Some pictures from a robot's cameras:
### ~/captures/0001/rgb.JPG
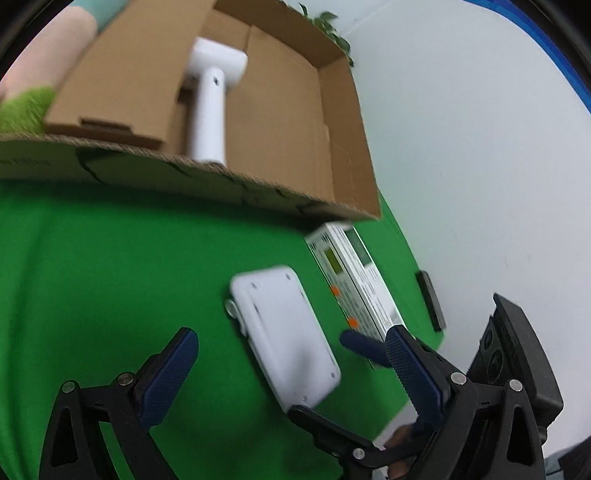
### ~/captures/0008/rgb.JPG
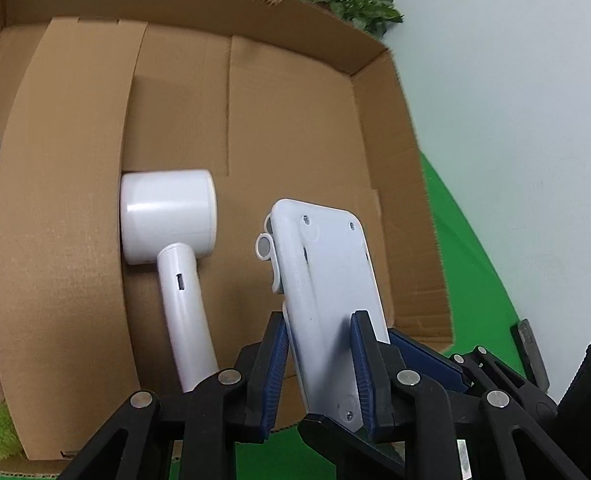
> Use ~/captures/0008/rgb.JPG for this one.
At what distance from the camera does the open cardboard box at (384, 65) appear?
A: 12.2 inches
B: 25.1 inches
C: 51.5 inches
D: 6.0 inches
A
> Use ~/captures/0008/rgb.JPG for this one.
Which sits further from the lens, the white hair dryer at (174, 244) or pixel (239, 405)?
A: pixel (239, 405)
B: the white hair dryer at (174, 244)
B
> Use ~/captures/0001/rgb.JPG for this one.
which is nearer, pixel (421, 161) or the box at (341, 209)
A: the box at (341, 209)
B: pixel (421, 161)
A
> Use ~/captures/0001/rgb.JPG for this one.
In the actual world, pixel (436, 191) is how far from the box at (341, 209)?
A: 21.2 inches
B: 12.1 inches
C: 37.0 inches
A
